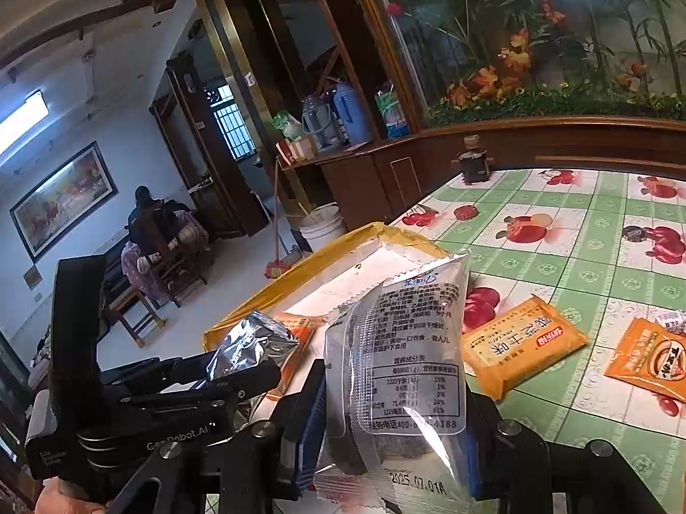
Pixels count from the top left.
Question: To pick up the printed nutrition label at pixel (x=414, y=376), how wide is it across?
Answer: approx. 0.028 m

Question: How far into the scene is the silver packet at pixel (x=257, y=338), counting from the camera?
Answer: approx. 0.215 m

Question: What's the distance to the yellow packet at pixel (x=530, y=338) from the camera position?
Answer: approx. 0.247 m

Question: So how far away from us is the printed nutrition label at pixel (x=414, y=376) in this picture?
Answer: approx. 0.097 m

